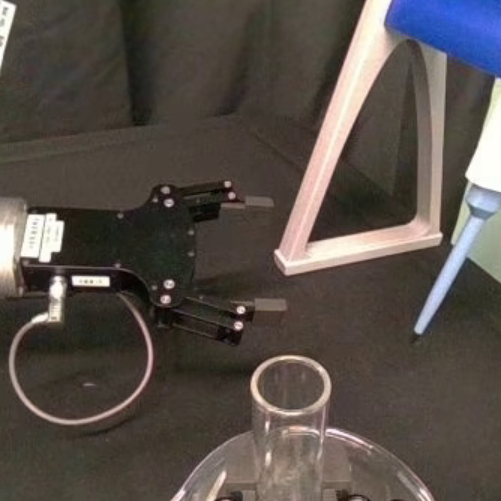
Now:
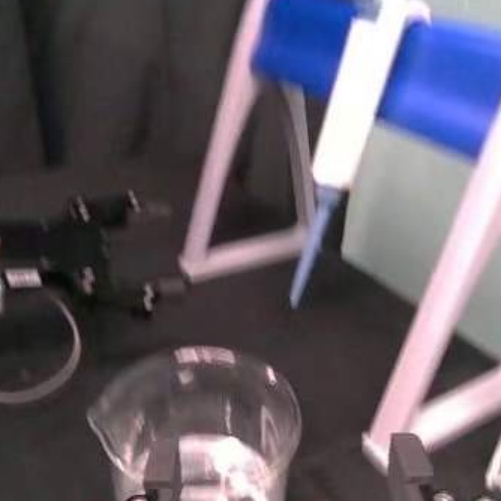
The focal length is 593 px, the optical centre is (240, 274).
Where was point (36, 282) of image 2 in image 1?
[105, 285]
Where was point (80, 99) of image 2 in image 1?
[173, 51]
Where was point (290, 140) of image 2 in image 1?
[421, 112]
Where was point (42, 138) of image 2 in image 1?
[130, 93]
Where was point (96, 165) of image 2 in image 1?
[186, 126]
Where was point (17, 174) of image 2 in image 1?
[100, 132]
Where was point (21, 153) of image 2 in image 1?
[106, 109]
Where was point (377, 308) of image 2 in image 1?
out of view
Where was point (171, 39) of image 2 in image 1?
out of view
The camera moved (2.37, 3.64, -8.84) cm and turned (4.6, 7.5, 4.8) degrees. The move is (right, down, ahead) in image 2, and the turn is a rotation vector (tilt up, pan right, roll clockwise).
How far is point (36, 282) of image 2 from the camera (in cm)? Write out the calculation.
Same point in image 1: (105, 285)
Lens distortion: small
Without the rotation = (105, 285) rotated by (-4.6, -7.5, -4.8) degrees = (23, 349)
Parallax in y = 349 - 282 = 67 px
Pixels from centre = 349 - 274 = 75 px
Depth = (focal length * move down - pixels from centre * move ahead) / parallax = (593 * 3.64 - 75 * (-8.84)) / 67 = (2158.52 - (-663)) / 67 = 2821.52 / 67 = 42.1 cm
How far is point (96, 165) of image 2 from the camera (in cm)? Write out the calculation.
Same point in image 1: (186, 126)
Lens distortion: small
Without the rotation = (186, 126) rotated by (-4.6, -7.5, -4.8) degrees = (98, 181)
Parallax in y = 181 - 165 = 16 px
Pixels from centre = 181 - 274 = -93 px
Depth = (focal length * move down - pixels from centre * move ahead) / parallax = (593 * 3.64 - (-93) * (-8.84)) / 16 = (2158.52 - 822.12) / 16 = 1336.4 / 16 = 83.5 cm
